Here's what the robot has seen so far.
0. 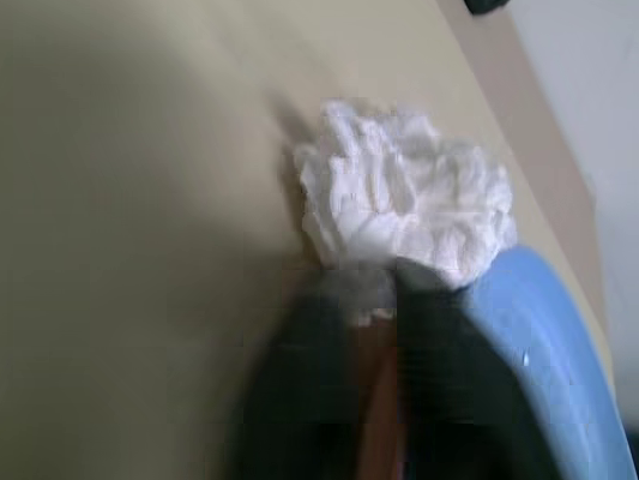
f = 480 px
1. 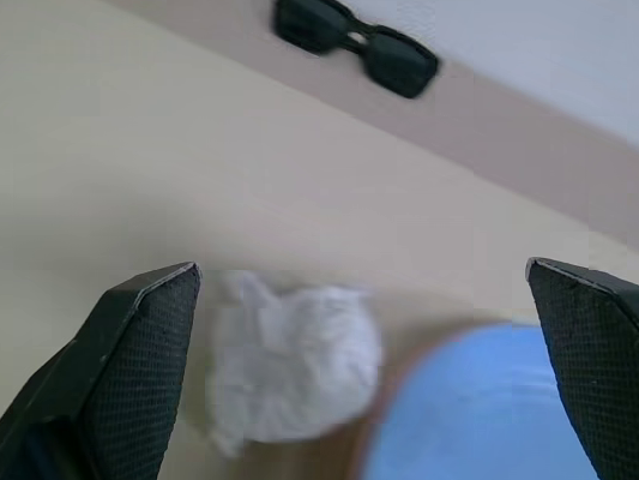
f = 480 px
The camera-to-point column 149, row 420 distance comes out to 7.2 centimeters.
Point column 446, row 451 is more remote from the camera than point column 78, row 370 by 9.3 centimeters.
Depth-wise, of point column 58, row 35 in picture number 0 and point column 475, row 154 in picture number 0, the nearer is point column 58, row 35 in picture number 0.
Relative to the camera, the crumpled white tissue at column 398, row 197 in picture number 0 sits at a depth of 11.8 centimeters.
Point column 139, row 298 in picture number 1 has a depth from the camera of 7.4 centimeters.
